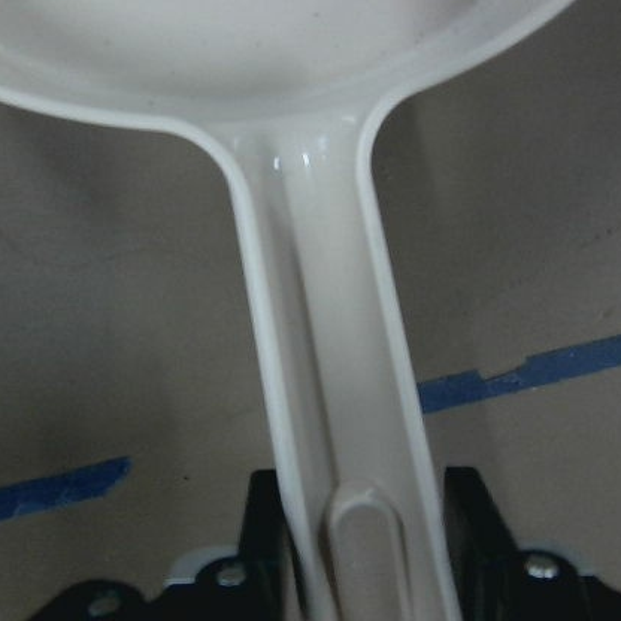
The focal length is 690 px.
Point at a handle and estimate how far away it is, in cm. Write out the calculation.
Position in the image: (354, 465)
Opposite edges: (264, 385), (410, 361)
Apparent span = sqrt((410 - 264)^2 + (385 - 361)^2) = 148 px
Real span: about 3.1 cm
Distance = focal length * real span / apparent span = 690 * 3.1 / 148 = 14.5 cm
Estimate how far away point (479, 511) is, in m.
0.135
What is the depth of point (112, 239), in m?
0.206
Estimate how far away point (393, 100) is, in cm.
15.4
